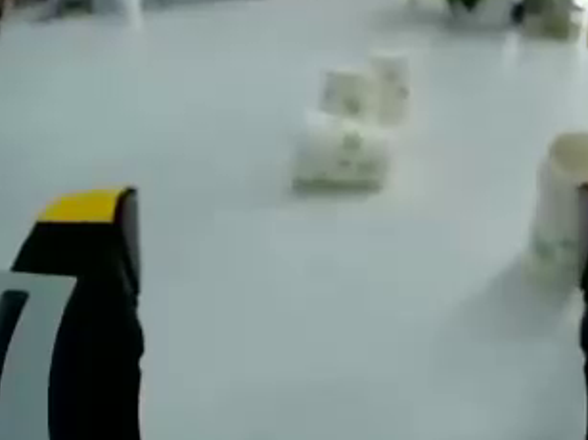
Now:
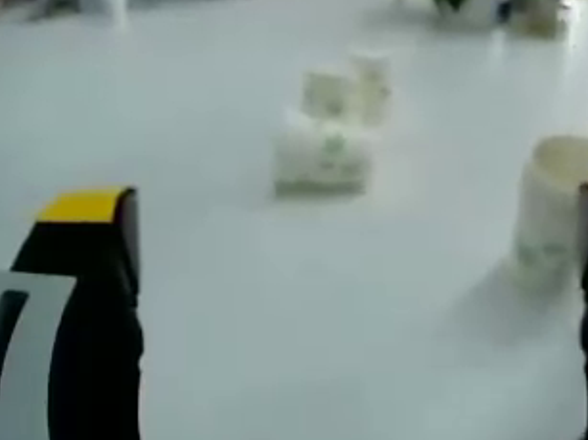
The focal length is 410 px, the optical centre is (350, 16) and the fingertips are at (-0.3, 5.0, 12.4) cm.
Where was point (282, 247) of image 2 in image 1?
[299, 244]
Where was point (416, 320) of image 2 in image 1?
[432, 315]
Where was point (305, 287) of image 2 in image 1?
[321, 283]
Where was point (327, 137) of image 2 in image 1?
[345, 136]
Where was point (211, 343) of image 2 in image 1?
[223, 338]
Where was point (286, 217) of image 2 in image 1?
[302, 214]
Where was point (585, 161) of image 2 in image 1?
out of view
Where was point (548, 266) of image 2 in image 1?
[565, 262]
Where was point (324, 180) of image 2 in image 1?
[341, 178]
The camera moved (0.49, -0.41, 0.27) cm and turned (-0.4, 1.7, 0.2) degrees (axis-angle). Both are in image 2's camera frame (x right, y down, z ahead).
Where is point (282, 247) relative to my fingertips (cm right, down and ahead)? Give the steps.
In image 1: (299, 244)
Lens distortion: too large to triangulate
Depth ≈ 27.3 cm
Right of the camera ≈ -5.2 cm
Down from the camera ≈ 17.6 cm
Offset = (right, down, depth) − fingertips = (-5.2, 17.6, 27.3) − (-0.3, 5.0, 12.4) = (-4.9, 12.6, 14.9) cm
Is that point where the fingertips would close? no
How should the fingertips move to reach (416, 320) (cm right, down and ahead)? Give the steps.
In image 1: (432, 315)
Lens distortion: too large to triangulate
Depth ≈ 20.7 cm
Right of the camera ≈ 4.3 cm
Down from the camera ≈ 19.5 cm
Offset = (right, down, depth) − fingertips = (4.3, 19.5, 20.7) − (-0.3, 5.0, 12.4) = (4.6, 14.5, 8.3) cm
Is that point where the fingertips would close? no
